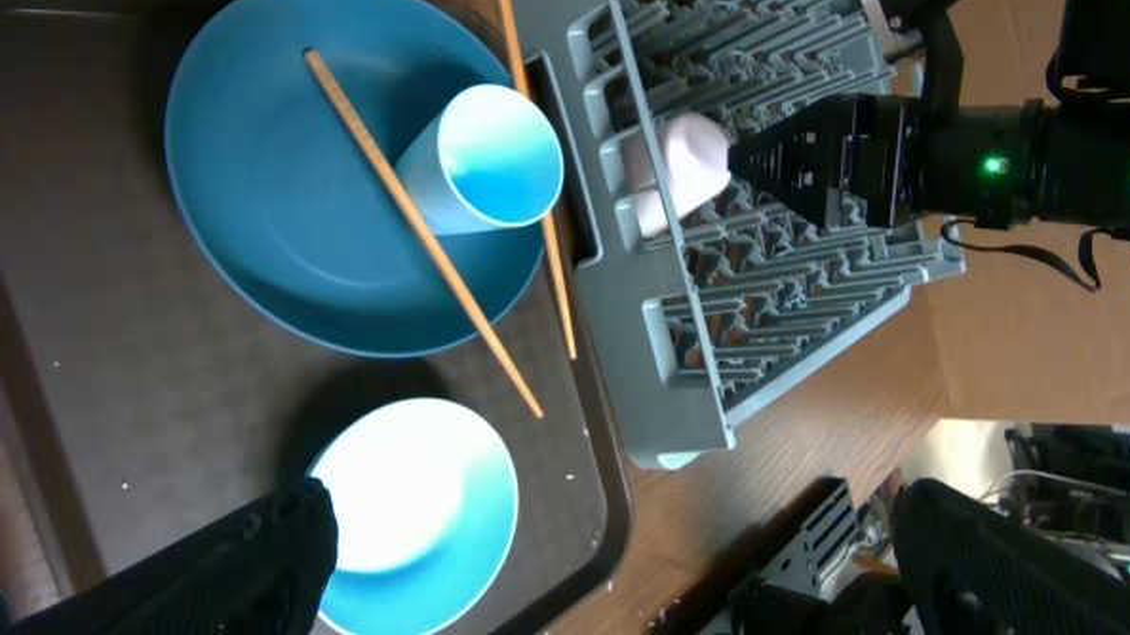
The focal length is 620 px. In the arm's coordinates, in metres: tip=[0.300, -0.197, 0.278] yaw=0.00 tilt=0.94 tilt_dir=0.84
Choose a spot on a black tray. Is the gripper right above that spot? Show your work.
Black tray: at (175, 405)
Going straight down, the gripper lands at: (221, 439)
Error right in the picture ≈ -0.020 m
Error up in the picture ≈ 0.016 m
Picture right, in the arm's axes = (cos(yaw), sin(yaw)) = (cos(0.00), sin(0.00)) = (1.000, 0.000)
Picture up, in the arm's axes = (-sin(yaw), cos(yaw)) = (0.000, 1.000)
Move = error right × picture right + error up × picture up = -0.020 × (1.000, 0.000) + 0.016 × (0.000, 1.000) = (-0.020, 0.016) m
New position = tip + move = (0.300, -0.197) + (-0.020, 0.016) = (0.280, -0.181) m
Length of the move = √((-0.020)² + 0.016²) = 0.026 m
Lined up (within 0.02 m)? 0.026 ≥ 0.02, so no
